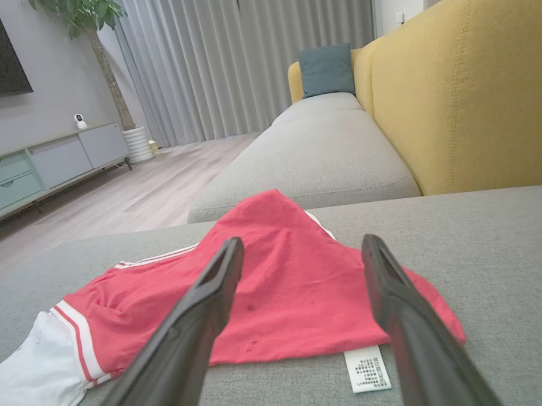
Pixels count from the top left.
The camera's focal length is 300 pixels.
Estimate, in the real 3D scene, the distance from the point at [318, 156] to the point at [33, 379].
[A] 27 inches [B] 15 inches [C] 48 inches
A

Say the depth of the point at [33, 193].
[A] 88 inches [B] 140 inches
A

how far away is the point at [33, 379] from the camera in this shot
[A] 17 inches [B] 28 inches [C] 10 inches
C

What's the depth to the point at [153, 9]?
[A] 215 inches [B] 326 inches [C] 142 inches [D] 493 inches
C

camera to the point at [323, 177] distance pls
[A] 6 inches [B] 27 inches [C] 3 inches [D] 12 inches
B

